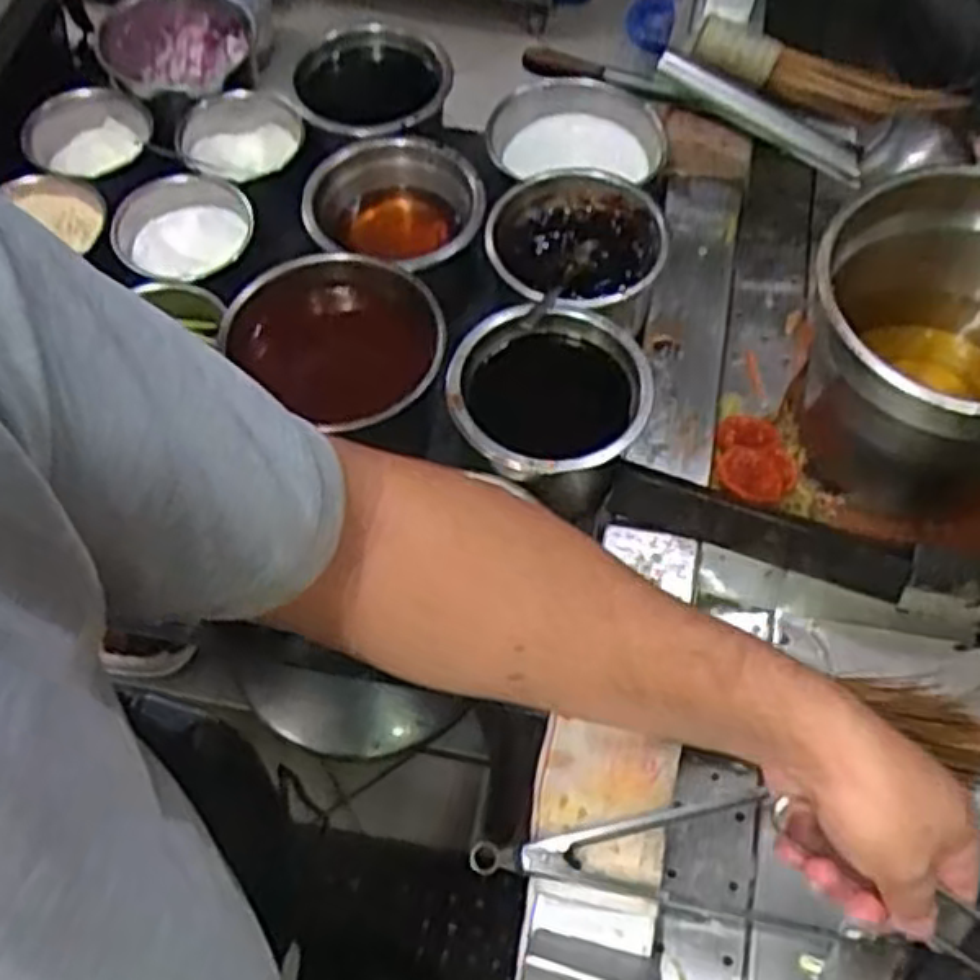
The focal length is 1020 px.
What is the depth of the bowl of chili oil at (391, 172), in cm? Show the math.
Opposite edges: (300, 204), (486, 204)
Actual size across the view: about 17.0 cm
Size in the image = 486 - 300 = 186 px
Distance from the camera = focal length * actual size / size in the image = 1020 * 17.0 / 186 = 93.2 cm
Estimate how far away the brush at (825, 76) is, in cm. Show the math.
Opposite edges: (696, 32), (963, 118)
Actual size across the view: about 29.9 cm
Size in the image = sqrt((963 - 696)^2 + (118 - 32)^2) = 281 px
Distance from the camera = focal length * actual size / size in the image = 1020 * 29.9 / 281 = 108.5 cm
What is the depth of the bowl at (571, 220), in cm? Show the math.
Opposite edges: (483, 241), (668, 241)
Actual size across the view: about 16.8 cm
Size in the image = 668 - 483 = 185 px
Distance from the camera = focal length * actual size / size in the image = 1020 * 16.8 / 185 = 92.6 cm
